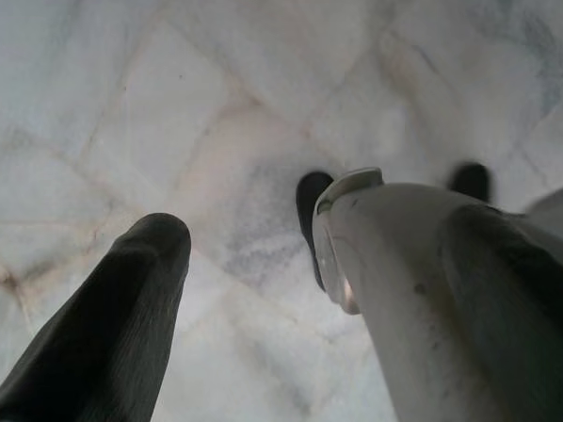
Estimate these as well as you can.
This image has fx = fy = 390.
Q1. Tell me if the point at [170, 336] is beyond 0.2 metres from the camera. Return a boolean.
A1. false

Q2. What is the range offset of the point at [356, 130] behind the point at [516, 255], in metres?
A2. about 0.490 metres

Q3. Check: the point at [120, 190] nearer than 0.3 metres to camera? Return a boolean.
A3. false

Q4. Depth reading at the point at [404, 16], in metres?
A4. about 0.542 metres

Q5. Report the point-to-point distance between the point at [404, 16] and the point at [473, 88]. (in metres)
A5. about 0.145 metres

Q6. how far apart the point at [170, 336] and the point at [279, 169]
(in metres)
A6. about 0.492 metres

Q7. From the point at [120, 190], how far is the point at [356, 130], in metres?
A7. about 0.363 metres

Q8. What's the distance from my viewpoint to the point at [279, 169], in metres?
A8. about 0.572 metres

